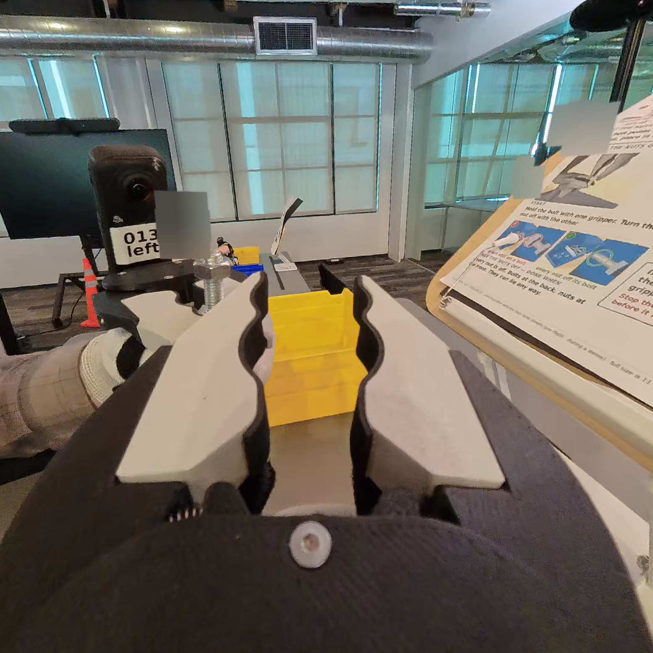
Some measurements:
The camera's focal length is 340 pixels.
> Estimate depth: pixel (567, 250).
The camera is separated from pixel (567, 250) by 0.280 meters.
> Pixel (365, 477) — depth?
The camera is separated from pixel (365, 477) by 0.350 meters.
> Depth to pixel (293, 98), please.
The image puts pixel (293, 98) at a depth of 4.572 meters.
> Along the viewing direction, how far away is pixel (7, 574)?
The distance from the camera to pixel (7, 574) is 0.049 meters.
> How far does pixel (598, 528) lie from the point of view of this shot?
Pixel (598, 528) lies at roughly 0.060 meters from the camera.
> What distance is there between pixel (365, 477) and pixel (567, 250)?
Between pixel (365, 477) and pixel (567, 250), the distance is 0.271 meters.
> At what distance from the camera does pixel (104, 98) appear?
The distance between the lens and pixel (104, 98) is 3.855 meters.
